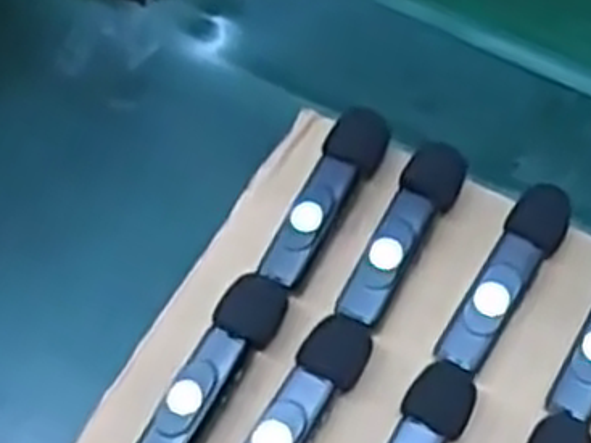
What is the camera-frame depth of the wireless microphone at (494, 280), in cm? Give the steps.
Opposite edges: (557, 187), (459, 367)
Physical span parallel to the image plane ~ 6.4 cm
Span in the image = sqrt((557 - 459)**2 + (367 - 187)**2) = 205 px
Focal length ~ 1100 px
Distance from the camera = focal length * physical span / span in the image = 1100 * 6.4 / 205 = 34.3 cm
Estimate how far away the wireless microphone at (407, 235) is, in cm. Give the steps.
Opposite edges: (450, 146), (361, 323)
Physical span parallel to the image plane ~ 6.3 cm
Span in the image = sqrt((450 - 361)**2 + (323 - 146)**2) = 198 px
Distance from the camera = focal length * physical span / span in the image = 1100 * 6.3 / 198 = 35.0 cm
